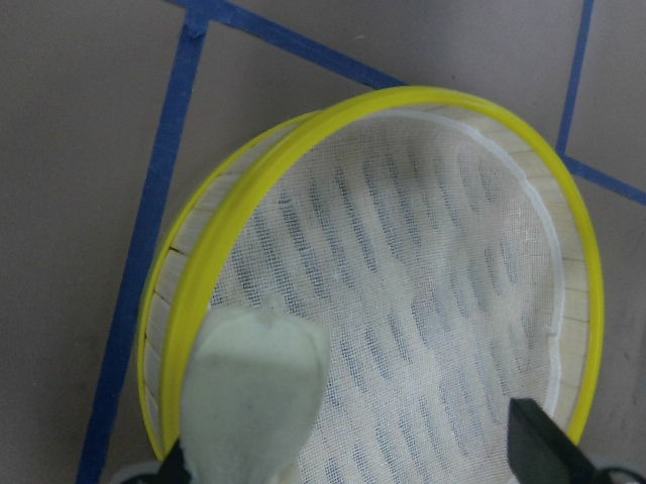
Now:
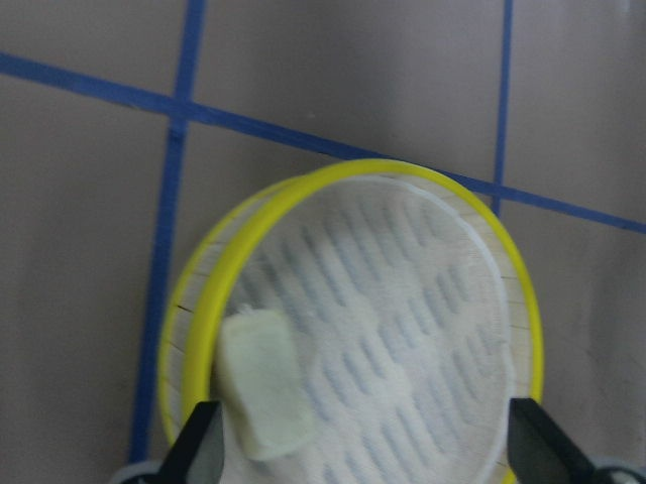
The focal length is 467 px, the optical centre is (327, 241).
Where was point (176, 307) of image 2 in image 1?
[168, 249]
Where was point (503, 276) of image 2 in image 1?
[566, 258]
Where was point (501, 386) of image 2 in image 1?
[542, 386]
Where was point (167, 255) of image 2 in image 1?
[166, 184]
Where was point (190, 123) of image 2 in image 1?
[211, 22]
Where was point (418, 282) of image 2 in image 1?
[463, 254]
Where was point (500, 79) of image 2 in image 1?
[578, 28]
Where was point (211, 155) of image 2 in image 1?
[233, 66]
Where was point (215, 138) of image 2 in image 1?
[240, 45]
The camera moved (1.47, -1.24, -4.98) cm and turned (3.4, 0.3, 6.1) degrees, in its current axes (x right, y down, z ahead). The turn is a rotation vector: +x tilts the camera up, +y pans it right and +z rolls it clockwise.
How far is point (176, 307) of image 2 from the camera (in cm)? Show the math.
Match in image 1: (168, 249)
Lens distortion: small
Corrected for the turn = (168, 249) rotated by (-3.4, -0.3, -6.1) degrees = (168, 294)
Shift in y = 294 - 307 = -13 px
Pixels from centre = 294 - 241 = 53 px
Depth = (focal length × move down - pixels from centre × move ahead) / shift = (467 × (-1.24) - 53 × (-4.98)) / (-13) = (-579.08 - (-263.94)) / (-13) = -315.14 / (-13) = 24.2 cm
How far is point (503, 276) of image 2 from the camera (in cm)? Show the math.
Match in image 1: (566, 258)
Lens distortion: small
Corrected for the turn = (566, 258) rotated by (-3.4, -0.3, -6.1) degrees = (565, 260)
Shift in x = 565 - 503 = 62 px
Pixels from centre = 565 - 327 = 238 px
Depth = (focal length × move right - pixels from centre × move ahead) / shift = (467 × 1.47 - 238 × (-4.98)) / 62 = (686.49 - (-1185.24)) / 62 = 1871.73 / 62 = 30.2 cm
